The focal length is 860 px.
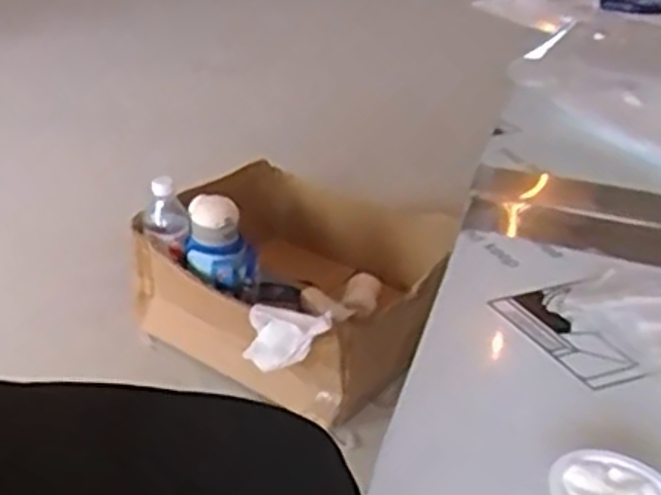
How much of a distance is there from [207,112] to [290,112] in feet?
1.036

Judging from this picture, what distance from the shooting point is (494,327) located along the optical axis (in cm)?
55.8

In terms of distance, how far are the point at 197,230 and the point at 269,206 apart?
315 millimetres

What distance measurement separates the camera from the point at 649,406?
0.496 m

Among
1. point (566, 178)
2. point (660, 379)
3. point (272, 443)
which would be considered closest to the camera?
point (272, 443)

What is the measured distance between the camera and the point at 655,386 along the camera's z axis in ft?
1.675

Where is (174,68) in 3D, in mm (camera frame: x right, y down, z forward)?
(-415, -479, 2233)

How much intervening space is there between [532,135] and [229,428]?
52.4 cm

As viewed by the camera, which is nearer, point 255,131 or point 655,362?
point 655,362

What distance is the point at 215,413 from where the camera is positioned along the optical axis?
16.32 inches

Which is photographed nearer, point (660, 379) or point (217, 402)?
point (217, 402)

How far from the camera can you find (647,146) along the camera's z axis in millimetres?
806

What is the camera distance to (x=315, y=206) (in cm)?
146.0

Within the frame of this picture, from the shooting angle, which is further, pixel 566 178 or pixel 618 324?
pixel 566 178

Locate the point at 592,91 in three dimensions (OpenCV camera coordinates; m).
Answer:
(0.261, -0.160, 0.926)

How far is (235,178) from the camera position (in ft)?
4.862

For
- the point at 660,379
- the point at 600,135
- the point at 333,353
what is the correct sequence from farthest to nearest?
1. the point at 333,353
2. the point at 600,135
3. the point at 660,379

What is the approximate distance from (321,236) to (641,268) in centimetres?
84.6

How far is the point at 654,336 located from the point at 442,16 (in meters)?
1.163

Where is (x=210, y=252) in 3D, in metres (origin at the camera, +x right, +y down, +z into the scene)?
(-0.165, 0.006, 1.172)

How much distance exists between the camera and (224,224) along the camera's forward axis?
3.831 ft

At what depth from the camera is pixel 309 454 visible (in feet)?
1.357

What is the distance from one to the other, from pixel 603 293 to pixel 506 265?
0.210ft
